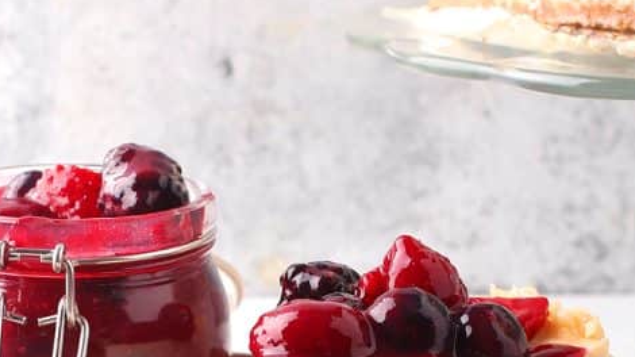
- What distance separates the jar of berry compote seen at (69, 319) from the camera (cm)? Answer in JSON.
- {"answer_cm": 68.9}
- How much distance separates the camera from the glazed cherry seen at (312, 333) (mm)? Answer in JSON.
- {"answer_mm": 646}
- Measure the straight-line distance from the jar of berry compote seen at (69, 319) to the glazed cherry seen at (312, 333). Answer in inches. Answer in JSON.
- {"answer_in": 3.1}
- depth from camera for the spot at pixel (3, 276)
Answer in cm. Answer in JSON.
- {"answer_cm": 69.5}
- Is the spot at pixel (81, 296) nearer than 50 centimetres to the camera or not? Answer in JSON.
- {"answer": false}
